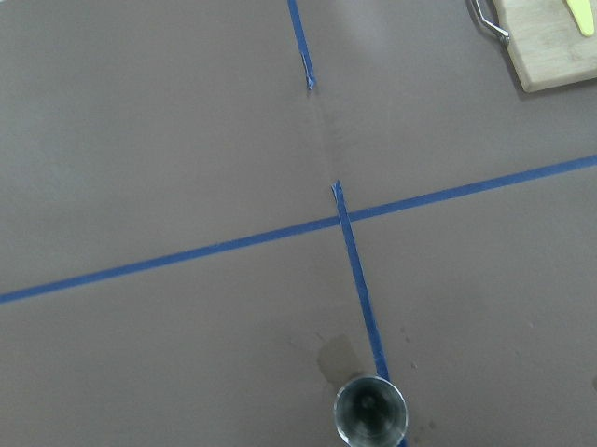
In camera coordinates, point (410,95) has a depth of 47 cm.
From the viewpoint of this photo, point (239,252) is 44 cm away.
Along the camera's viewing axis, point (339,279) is 42 cm out.
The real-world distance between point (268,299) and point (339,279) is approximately 7 cm.
